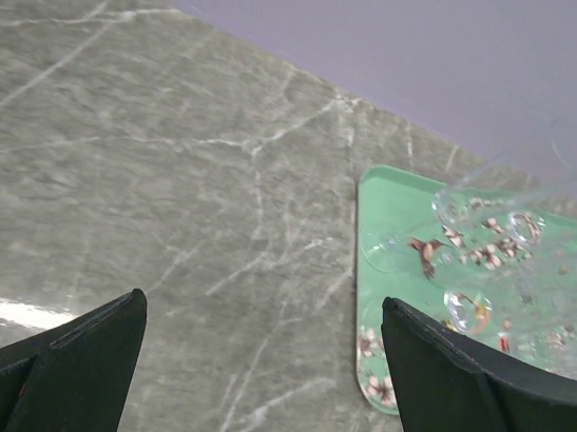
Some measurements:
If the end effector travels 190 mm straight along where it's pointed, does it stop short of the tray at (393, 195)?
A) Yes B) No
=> A
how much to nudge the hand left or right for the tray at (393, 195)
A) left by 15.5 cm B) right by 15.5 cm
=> B
